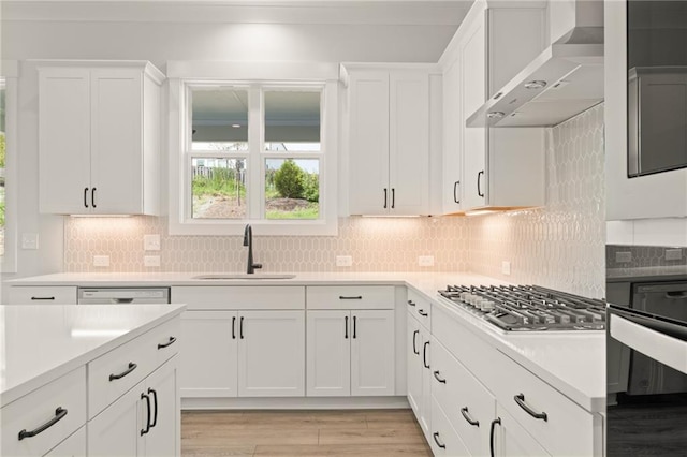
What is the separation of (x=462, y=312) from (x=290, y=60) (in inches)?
113

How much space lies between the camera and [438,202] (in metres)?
3.97

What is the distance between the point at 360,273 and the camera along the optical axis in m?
4.17

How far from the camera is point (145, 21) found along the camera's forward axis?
13.7 feet

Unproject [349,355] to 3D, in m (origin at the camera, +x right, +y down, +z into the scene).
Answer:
(0.04, 0.89, 3.58)

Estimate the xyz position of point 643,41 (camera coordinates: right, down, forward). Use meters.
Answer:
(0.50, -0.31, 0.86)

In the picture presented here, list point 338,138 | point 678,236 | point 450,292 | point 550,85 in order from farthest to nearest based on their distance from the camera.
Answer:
1. point 338,138
2. point 450,292
3. point 550,85
4. point 678,236

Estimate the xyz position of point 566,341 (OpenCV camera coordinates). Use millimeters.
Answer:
(670, 341, 1535)

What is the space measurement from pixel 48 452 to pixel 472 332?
1364mm

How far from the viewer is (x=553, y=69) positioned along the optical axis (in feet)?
5.52

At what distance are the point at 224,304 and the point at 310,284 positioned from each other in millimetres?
610

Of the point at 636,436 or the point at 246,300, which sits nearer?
the point at 636,436

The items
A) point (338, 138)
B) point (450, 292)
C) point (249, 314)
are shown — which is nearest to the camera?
point (450, 292)

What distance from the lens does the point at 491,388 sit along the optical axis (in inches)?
66.9

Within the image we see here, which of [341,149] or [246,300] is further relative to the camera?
[341,149]

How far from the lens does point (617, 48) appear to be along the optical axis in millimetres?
942

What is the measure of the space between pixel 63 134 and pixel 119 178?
531 millimetres

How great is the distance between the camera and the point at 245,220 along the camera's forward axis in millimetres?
4238

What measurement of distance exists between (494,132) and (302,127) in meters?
1.94

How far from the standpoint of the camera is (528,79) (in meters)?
1.78

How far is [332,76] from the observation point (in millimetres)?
4160

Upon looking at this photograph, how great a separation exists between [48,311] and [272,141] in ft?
8.49

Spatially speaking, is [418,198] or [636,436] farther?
[418,198]
